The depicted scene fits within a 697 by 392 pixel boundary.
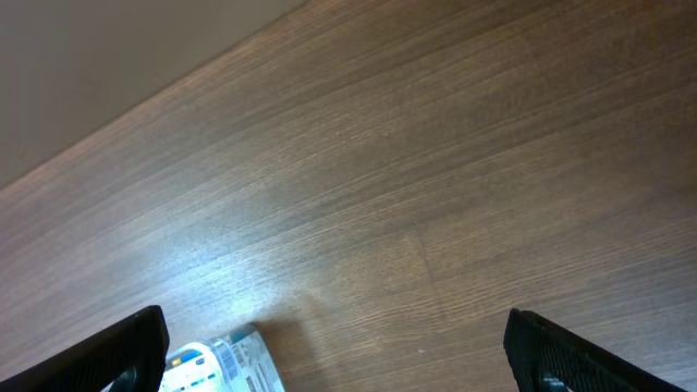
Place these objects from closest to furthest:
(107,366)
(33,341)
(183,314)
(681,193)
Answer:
(107,366), (681,193), (183,314), (33,341)

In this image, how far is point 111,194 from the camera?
0.468m

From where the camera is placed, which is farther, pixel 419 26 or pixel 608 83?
pixel 419 26

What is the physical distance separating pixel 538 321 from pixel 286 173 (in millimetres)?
342

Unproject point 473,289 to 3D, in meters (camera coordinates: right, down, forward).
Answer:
(0.124, 0.091, 0.341)

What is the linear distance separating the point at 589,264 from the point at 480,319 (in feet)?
0.358

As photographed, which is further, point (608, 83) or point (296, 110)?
point (296, 110)

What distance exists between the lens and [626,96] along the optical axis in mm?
316

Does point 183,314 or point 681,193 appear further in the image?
point 183,314

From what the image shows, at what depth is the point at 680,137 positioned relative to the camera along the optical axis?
303mm

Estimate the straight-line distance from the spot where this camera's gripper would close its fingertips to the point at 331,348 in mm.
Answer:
308

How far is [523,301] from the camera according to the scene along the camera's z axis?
328 mm

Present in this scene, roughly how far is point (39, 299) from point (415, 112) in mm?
567

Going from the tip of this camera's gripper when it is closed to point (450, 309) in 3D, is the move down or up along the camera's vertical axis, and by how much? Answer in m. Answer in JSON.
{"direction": "down", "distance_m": 0.078}

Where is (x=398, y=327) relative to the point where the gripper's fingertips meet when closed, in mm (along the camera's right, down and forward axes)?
(54, 99, 262)

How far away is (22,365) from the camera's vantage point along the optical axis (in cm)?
49.2

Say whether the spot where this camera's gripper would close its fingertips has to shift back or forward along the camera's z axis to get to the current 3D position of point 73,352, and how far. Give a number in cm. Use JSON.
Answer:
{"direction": "back", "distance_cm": 2.9}

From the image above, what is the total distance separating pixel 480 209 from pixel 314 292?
0.634 ft

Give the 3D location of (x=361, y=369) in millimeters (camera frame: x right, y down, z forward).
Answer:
(16, 181, 364)

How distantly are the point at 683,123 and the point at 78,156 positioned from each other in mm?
689

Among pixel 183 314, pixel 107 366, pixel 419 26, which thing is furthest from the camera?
pixel 183 314

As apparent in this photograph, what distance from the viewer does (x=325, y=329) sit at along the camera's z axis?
0.377 m

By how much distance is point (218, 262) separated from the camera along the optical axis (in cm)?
41.7

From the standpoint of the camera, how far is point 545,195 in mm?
329

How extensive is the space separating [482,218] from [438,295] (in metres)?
0.088

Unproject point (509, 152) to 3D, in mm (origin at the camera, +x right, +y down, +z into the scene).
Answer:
(158, -40, 339)

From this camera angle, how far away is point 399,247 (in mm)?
362
